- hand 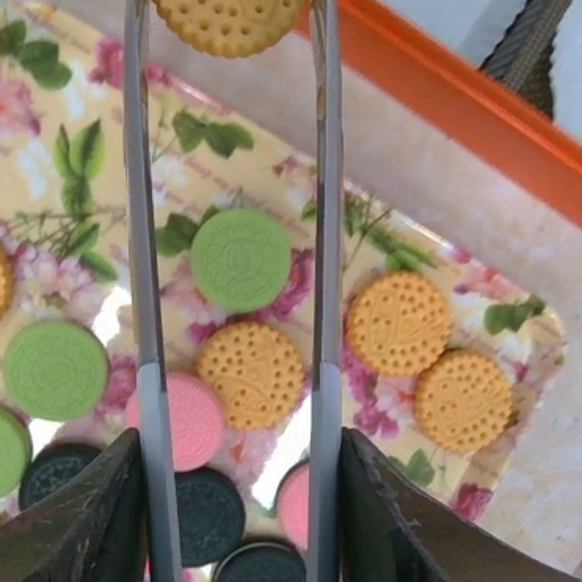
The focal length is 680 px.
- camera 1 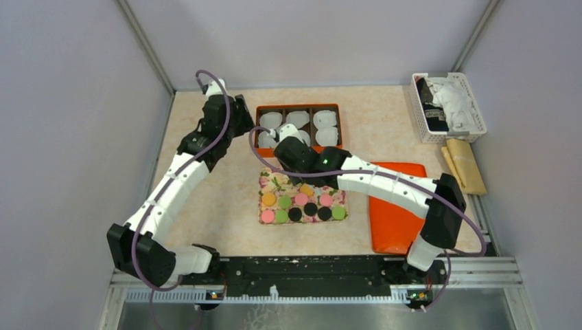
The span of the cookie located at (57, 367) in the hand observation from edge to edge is 45 millimeters.
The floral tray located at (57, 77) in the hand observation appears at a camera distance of 287 millimeters.
